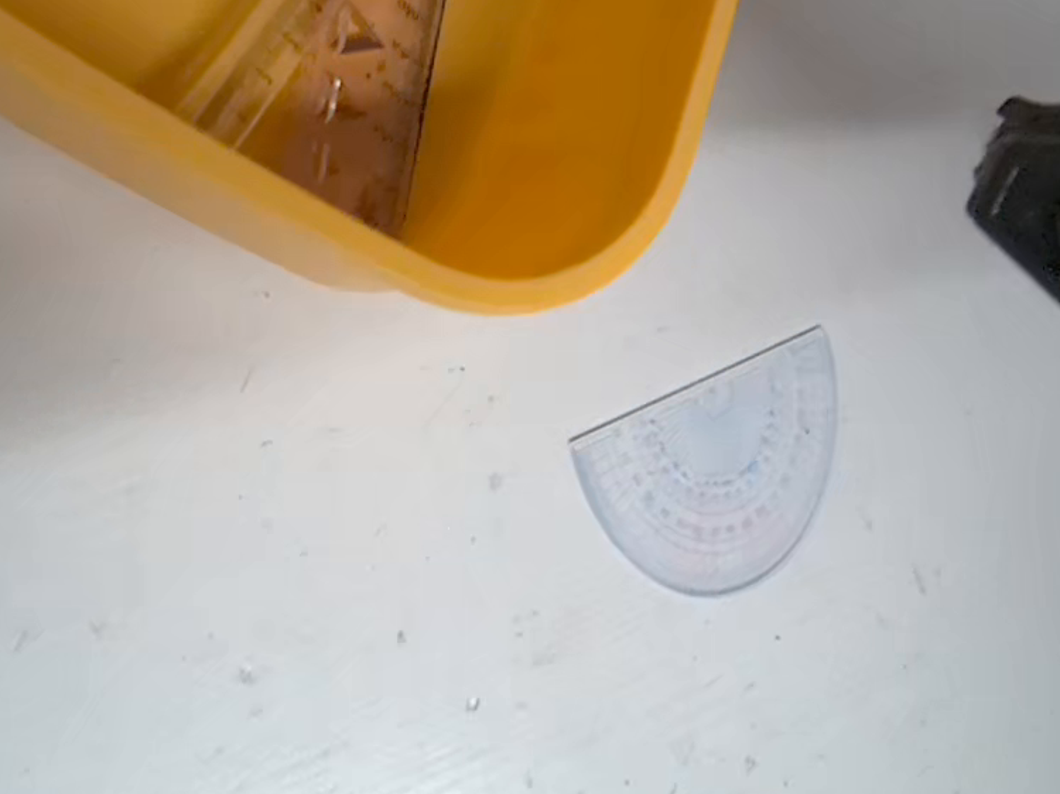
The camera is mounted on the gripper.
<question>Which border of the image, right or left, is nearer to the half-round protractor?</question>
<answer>right</answer>
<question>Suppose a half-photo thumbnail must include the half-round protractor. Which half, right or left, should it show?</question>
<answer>right</answer>
